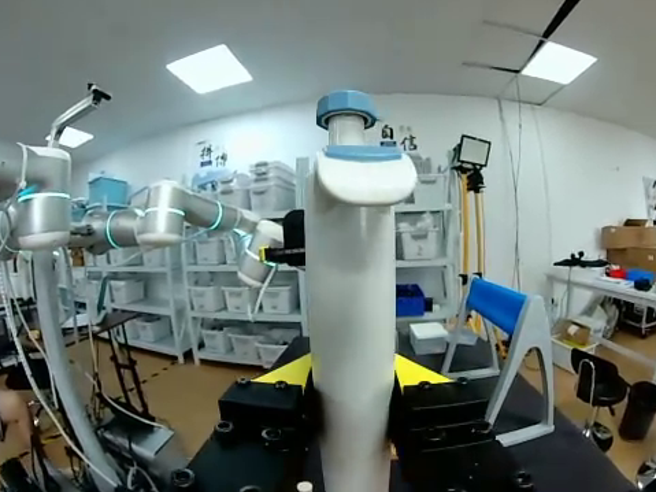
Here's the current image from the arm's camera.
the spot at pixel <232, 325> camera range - 2.61m.
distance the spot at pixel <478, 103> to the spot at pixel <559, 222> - 1.56m.
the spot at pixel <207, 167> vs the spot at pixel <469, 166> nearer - The spot at pixel <469, 166>.
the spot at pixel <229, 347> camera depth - 2.48m.
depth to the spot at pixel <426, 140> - 2.59m.
